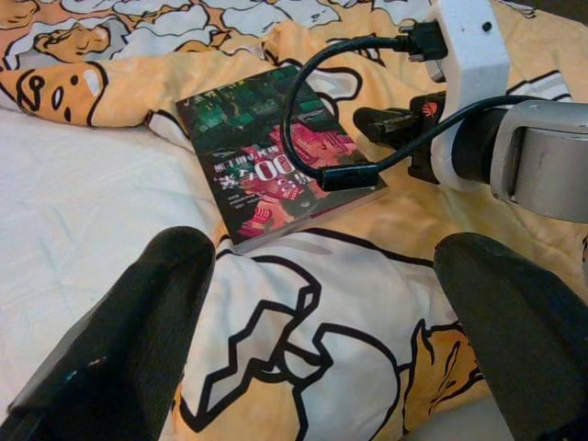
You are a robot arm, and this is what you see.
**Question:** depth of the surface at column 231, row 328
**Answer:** approx. 9.9 in

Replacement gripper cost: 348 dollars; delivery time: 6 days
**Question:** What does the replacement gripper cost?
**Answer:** 348 dollars

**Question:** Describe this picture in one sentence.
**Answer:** A book with a dark green and red cover lies on yellow and white cartoon-print bedding, with a white and grey robot arm reaching in from the right and two dark gripper fingers in the foreground.

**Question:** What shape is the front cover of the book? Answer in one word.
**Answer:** Rectangular

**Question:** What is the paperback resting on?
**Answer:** It is resting on bedding with a cartoon print.

